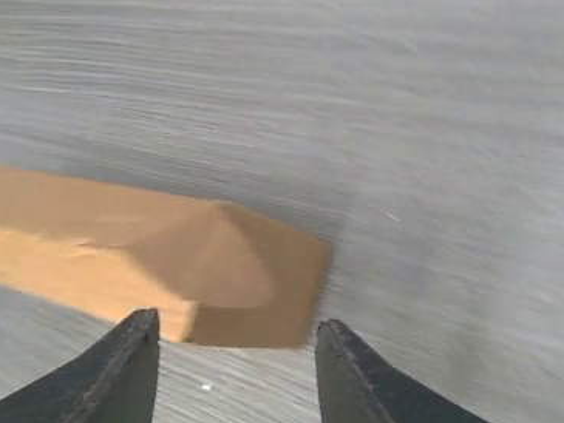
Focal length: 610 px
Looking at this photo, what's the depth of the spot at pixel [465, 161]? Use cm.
27 centimetres
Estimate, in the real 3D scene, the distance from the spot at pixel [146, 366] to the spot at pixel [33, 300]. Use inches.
10 inches
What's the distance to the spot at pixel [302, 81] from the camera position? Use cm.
31 centimetres
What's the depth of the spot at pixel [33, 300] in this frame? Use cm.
36 centimetres
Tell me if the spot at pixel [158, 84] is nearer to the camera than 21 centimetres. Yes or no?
No
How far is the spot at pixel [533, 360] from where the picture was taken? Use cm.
24 centimetres
